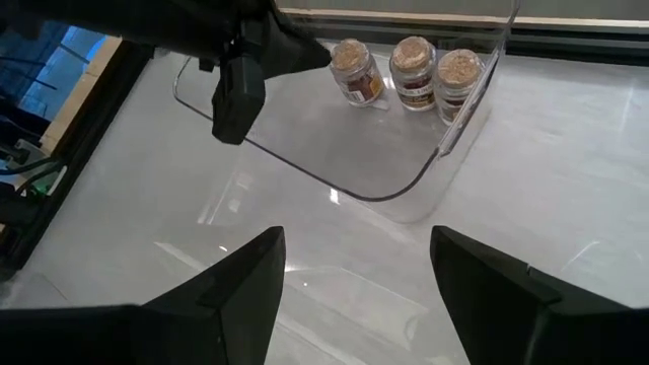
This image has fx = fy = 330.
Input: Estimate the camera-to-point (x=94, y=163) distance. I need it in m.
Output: 0.508 m.
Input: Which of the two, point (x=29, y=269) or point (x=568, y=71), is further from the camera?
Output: Point (x=29, y=269).
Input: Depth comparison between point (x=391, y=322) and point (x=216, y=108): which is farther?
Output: Point (x=391, y=322).
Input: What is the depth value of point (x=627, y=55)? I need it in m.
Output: 0.254 m.
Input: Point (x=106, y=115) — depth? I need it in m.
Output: 0.523 m.
